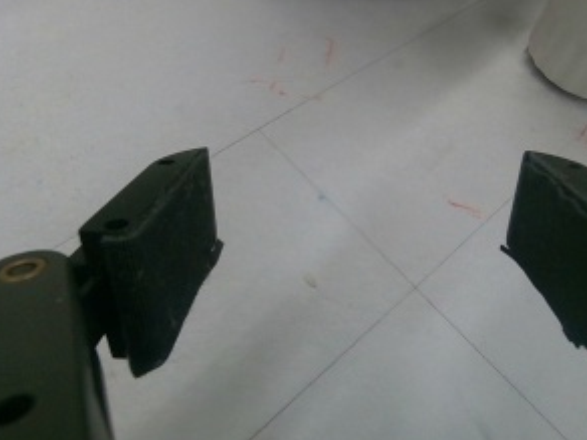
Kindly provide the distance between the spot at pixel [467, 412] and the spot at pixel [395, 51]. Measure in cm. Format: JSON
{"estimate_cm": 16.7}
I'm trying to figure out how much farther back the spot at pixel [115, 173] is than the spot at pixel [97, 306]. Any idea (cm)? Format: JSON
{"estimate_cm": 9.5}
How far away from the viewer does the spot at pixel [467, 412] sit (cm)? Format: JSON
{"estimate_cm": 13.3}
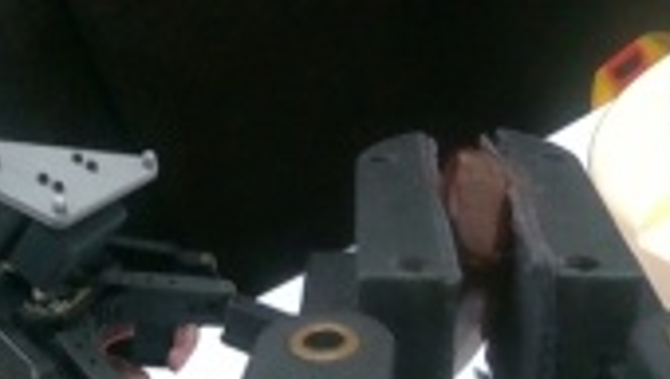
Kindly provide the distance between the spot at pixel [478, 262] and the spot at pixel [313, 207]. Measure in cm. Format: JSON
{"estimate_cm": 129.9}
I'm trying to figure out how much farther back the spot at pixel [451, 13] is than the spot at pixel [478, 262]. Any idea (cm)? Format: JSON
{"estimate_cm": 131.4}
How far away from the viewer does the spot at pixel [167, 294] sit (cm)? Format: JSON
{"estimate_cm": 37.8}
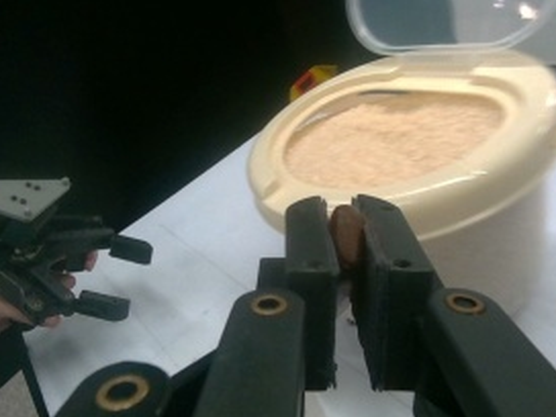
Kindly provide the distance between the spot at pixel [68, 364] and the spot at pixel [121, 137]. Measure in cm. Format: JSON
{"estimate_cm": 96.5}
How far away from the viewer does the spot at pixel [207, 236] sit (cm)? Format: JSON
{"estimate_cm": 53.5}
